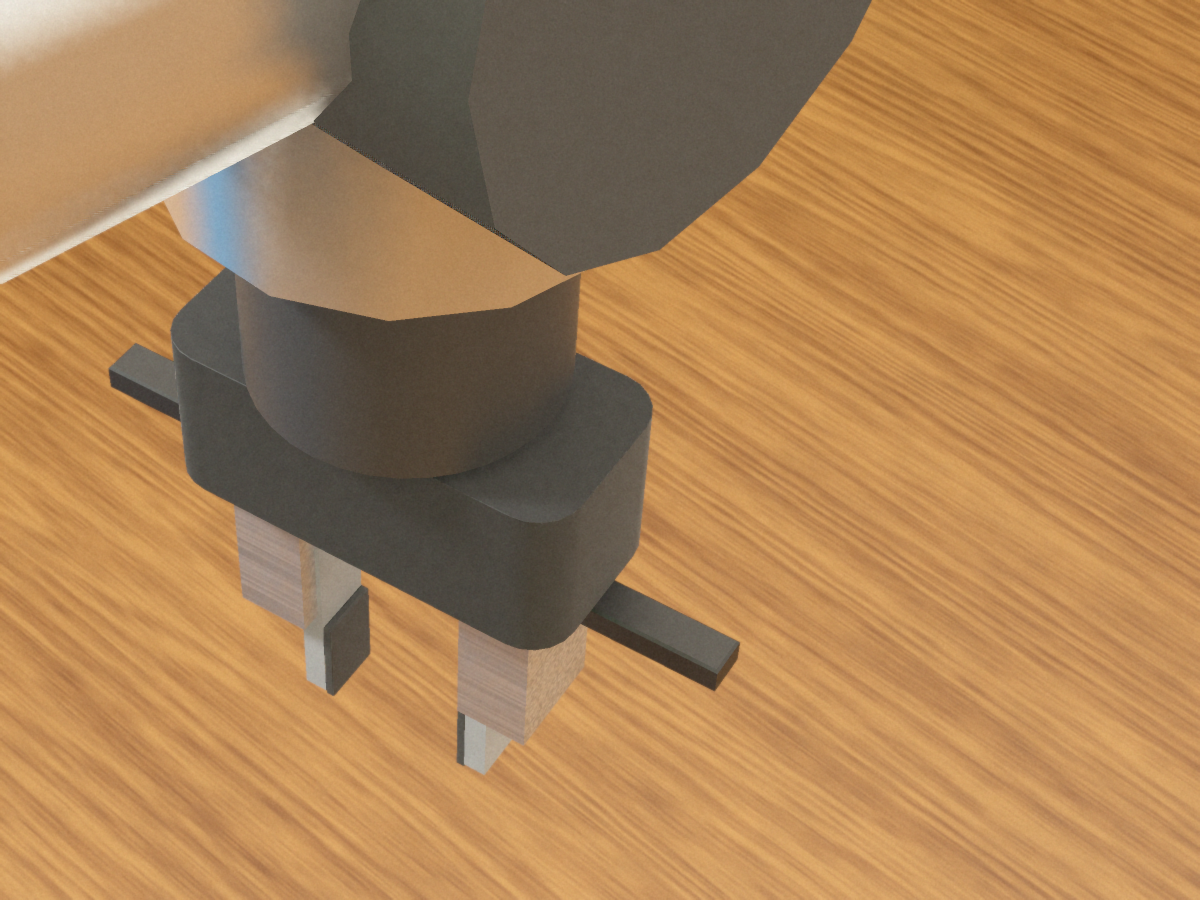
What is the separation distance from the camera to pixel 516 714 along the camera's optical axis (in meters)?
0.432

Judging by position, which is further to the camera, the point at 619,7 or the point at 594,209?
the point at 594,209

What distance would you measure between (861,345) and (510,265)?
5.200ft

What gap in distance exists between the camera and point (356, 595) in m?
0.463

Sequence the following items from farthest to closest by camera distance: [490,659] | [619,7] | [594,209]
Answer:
[490,659], [594,209], [619,7]

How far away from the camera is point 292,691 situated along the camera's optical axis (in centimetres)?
163.7

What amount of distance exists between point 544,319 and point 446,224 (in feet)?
0.152

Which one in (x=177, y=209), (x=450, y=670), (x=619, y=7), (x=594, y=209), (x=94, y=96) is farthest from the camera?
(x=450, y=670)

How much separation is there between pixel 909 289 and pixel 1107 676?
0.410 meters

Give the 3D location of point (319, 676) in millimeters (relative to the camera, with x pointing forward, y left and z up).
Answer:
(471, 56, -45)

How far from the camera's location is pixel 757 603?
5.620 ft

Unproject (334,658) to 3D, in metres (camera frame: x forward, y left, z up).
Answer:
(0.464, 0.052, -0.041)

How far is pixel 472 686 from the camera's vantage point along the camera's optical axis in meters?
0.434

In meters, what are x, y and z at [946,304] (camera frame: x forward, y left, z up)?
(1.939, -0.286, 0.120)

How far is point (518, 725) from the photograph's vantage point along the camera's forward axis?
43.4 centimetres

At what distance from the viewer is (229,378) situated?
396mm

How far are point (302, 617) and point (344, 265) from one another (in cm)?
13.5

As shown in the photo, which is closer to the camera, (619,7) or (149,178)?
(149,178)

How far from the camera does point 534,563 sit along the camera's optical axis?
38.6cm

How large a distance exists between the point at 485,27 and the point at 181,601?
4.809ft

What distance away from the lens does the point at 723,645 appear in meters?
0.406

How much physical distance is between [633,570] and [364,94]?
4.783 ft
